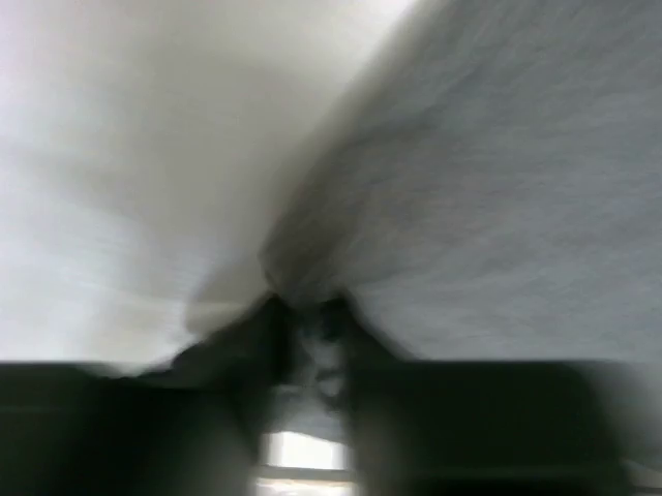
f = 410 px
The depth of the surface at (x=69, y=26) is 7.7 centimetres.
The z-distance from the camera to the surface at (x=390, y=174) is 11.6 centimetres.
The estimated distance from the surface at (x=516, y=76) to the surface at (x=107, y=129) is 9.9 centimetres.
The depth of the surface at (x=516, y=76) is 9.8 centimetres.
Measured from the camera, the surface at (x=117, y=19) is 7.7 centimetres away.
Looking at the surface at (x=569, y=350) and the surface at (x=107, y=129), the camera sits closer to the surface at (x=107, y=129).
